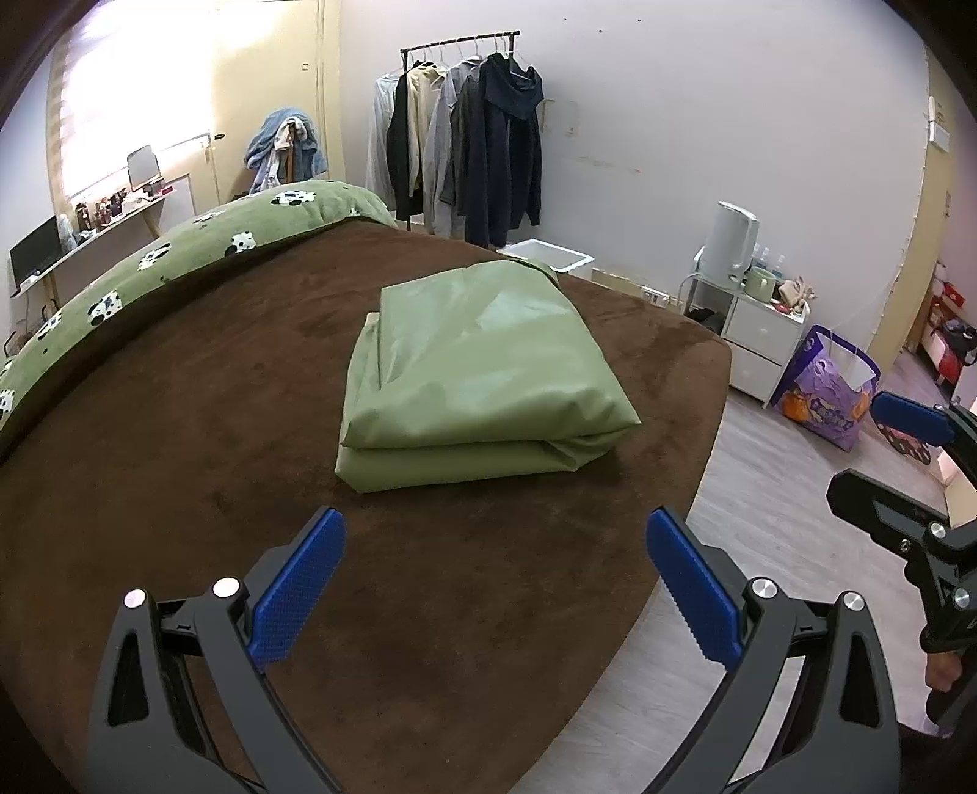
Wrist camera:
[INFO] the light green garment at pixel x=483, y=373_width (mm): 269
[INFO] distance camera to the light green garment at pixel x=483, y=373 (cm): 32.6
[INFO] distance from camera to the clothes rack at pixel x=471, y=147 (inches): 41.5
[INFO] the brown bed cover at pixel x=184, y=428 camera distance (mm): 373
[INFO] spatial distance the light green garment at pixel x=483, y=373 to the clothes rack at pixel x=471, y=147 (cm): 111.7
